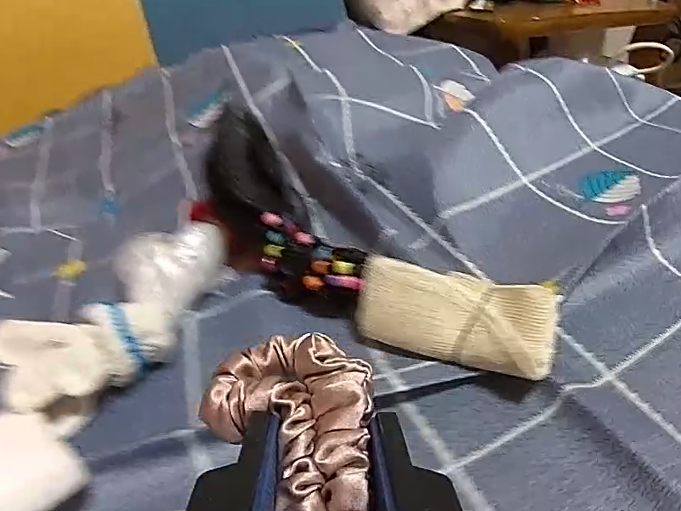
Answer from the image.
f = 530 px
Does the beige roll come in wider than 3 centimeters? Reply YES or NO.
YES
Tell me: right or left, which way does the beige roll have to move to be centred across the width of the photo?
Left
